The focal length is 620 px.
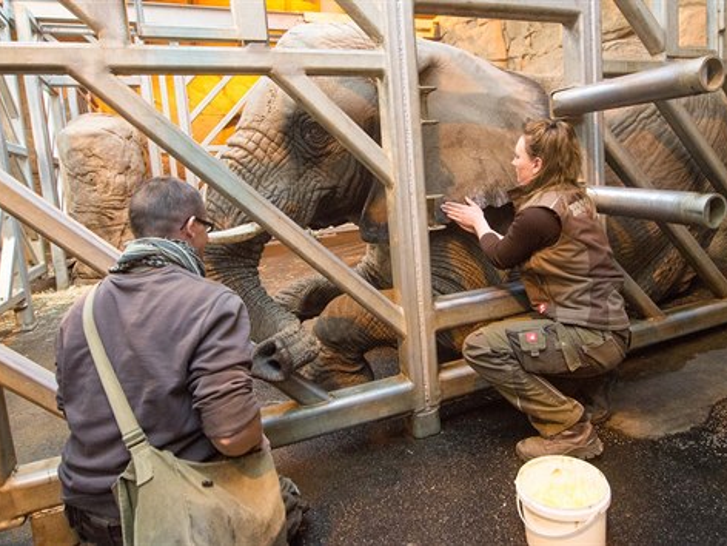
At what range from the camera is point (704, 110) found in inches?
159

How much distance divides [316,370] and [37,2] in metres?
7.60

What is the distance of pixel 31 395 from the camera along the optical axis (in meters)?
2.20

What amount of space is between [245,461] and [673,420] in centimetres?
214

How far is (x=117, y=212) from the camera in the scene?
9424 mm

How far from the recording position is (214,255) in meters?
3.07

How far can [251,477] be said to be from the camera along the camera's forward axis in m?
1.81

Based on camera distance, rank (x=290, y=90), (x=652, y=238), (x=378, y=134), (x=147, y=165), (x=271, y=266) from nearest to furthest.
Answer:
(x=290, y=90) → (x=378, y=134) → (x=652, y=238) → (x=271, y=266) → (x=147, y=165)

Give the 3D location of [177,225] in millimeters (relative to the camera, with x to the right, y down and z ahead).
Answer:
(-527, -134, 1785)

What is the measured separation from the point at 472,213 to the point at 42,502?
204 cm

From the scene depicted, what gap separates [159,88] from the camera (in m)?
12.1

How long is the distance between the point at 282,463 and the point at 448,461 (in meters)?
0.75

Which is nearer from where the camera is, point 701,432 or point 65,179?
point 701,432

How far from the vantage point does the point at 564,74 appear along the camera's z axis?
317 cm

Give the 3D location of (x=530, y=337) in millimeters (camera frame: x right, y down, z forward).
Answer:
(695, 265, 2527)

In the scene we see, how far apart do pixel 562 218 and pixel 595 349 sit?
573 millimetres

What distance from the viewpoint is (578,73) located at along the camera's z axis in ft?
10.1

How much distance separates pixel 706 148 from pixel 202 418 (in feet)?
10.8

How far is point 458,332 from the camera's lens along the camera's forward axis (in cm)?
328

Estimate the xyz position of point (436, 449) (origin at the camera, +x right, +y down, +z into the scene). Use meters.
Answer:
(0.34, 0.81, 2.80)

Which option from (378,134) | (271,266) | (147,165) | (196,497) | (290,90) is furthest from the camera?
(147,165)

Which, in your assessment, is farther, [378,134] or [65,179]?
[65,179]

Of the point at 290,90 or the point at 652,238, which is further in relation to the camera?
the point at 652,238
